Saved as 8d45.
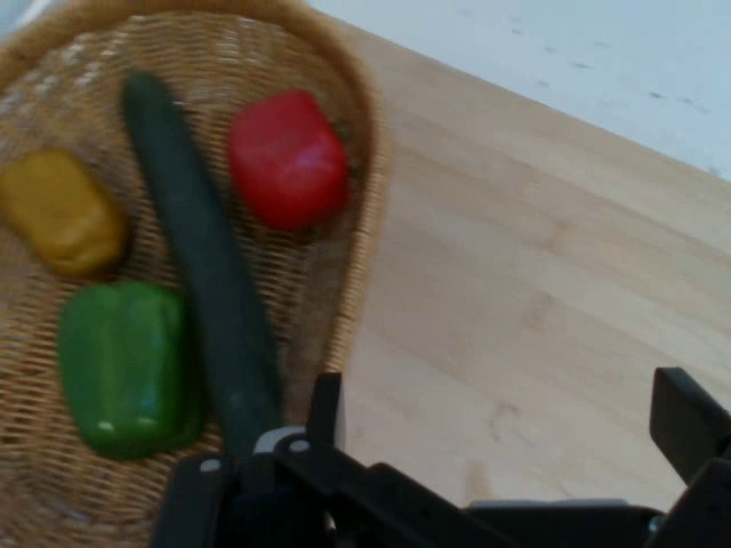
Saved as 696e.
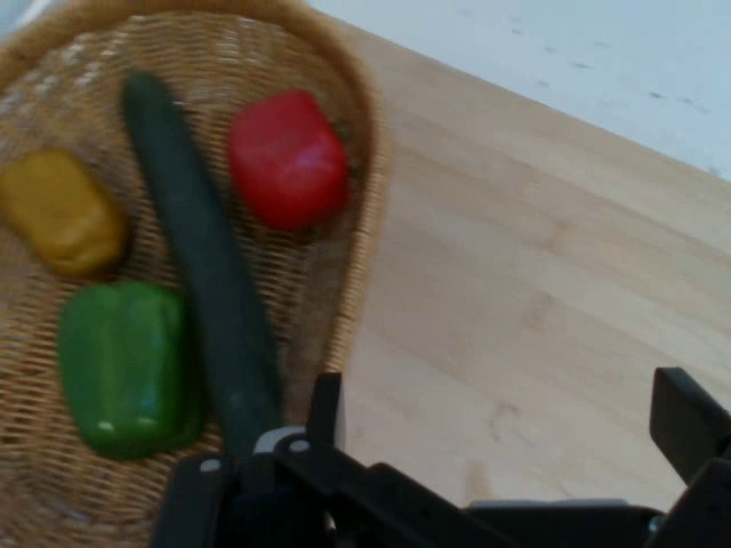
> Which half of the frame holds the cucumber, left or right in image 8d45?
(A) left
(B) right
A
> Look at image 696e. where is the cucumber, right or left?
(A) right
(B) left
B
